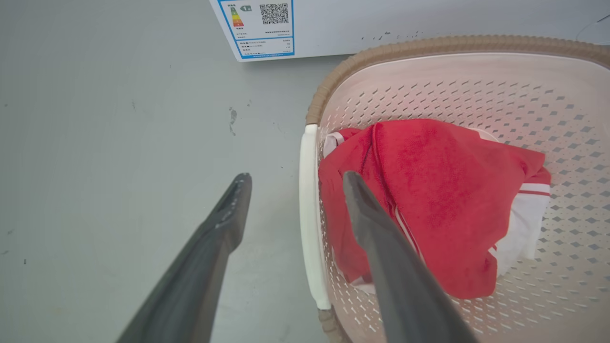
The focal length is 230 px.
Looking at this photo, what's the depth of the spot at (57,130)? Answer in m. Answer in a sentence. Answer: Seen from the camera, the spot at (57,130) lies at a depth of 0.382 meters.
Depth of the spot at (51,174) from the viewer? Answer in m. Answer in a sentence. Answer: In camera coordinates, the spot at (51,174) has a depth of 0.368 meters.
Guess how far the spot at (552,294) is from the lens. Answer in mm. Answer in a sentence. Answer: Seen from the camera, the spot at (552,294) lies at a depth of 216 millimeters.
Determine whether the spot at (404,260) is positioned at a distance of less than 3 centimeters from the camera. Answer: No
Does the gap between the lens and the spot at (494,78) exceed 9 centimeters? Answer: Yes
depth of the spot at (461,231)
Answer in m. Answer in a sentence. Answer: Seen from the camera, the spot at (461,231) lies at a depth of 0.232 meters.
